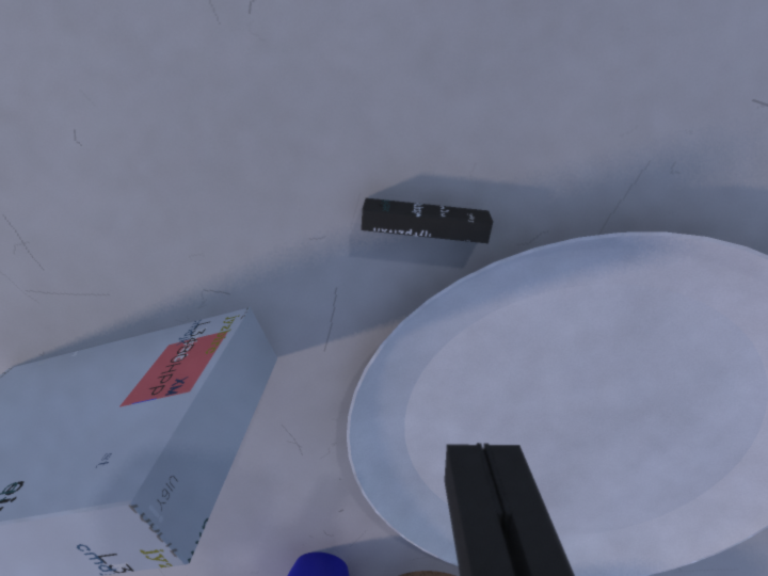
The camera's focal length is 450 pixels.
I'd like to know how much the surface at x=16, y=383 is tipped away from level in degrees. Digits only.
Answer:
90
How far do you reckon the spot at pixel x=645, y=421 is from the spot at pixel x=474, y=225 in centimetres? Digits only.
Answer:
15.1
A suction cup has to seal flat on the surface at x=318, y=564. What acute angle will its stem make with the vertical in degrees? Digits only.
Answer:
73
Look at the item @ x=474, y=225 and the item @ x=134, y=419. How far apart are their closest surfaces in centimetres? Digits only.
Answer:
7.4
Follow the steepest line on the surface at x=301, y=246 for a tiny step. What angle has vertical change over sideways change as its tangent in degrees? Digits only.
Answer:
0
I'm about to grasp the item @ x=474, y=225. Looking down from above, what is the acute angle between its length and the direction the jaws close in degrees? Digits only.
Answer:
5
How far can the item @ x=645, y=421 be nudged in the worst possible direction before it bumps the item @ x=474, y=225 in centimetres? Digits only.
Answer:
0.8
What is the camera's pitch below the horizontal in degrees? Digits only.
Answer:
60
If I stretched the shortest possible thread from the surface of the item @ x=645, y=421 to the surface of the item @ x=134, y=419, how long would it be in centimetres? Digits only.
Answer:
4.2
